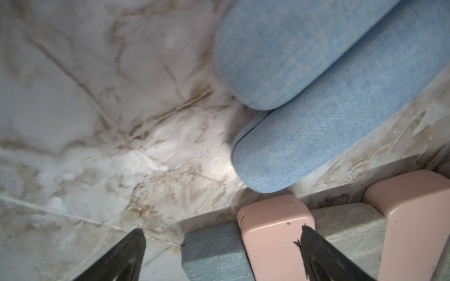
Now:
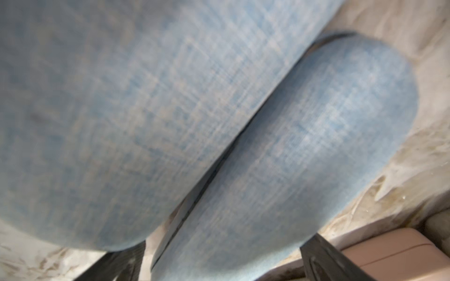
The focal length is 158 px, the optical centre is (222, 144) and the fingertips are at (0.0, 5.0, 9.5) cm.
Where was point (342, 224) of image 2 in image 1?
[384, 153]
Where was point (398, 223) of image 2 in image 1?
[419, 164]
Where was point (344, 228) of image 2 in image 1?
[384, 159]
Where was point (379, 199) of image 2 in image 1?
[415, 134]
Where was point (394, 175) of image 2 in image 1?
[431, 113]
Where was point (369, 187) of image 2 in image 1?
[413, 119]
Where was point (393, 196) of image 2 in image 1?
[425, 135]
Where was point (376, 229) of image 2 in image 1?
[404, 166]
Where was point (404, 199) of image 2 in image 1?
[430, 140]
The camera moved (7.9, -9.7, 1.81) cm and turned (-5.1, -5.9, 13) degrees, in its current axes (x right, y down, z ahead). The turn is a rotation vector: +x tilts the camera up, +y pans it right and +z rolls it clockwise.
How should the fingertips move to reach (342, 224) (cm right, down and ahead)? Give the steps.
Match in image 1: (384, 153)
Lens distortion: small
Without the rotation = (384, 153) rotated by (5.1, 5.9, -13) degrees = (419, 96)
Parallax in y = 96 − 224 = -128 px
Pixels from centre = 96 − 144 = -48 px
Depth = (focal length × move down − pixels from centre × move ahead) ÷ parallax = (158 × (-9.7) − (-48) × 1.81) ÷ (-128) = (-1532.6 − (-86.88)) ÷ (-128) = -1445.72 ÷ (-128) = 11.3 cm
Right of the camera ≈ 8.7 cm
Down from the camera ≈ 5.3 cm
Offset = (right, down, depth) − fingertips = (8.7, 5.3, 11.3) − (0.0, 5.0, 9.5) = (8.7, 0.3, 1.8) cm
Would closing now pinch that exact spot? no
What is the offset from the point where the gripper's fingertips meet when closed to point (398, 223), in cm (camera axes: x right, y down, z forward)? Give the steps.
Match in image 1: (419, 164)
Lens distortion: small
Without the rotation = (419, 164) rotated by (5.1, 5.9, -13) degrees = (466, 98)
Parallax in y = 98 − 223 = -125 px
Pixels from centre = 98 − 144 = -46 px
Depth = (focal length × move down − pixels from centre × move ahead) ÷ parallax = (158 × (-9.7) − (-46) × 1.81) ÷ (-125) = (-1532.6 − (-83.26)) ÷ (-125) = -1449.34 ÷ (-125) = 11.6 cm
Right of the camera ≈ 13.0 cm
Down from the camera ≈ 5.4 cm
Offset = (right, down, depth) − fingertips = (13.0, 5.4, 11.6) − (0.0, 5.0, 9.5) = (13.0, 0.4, 2.1) cm
Would closing now pinch that exact spot? no
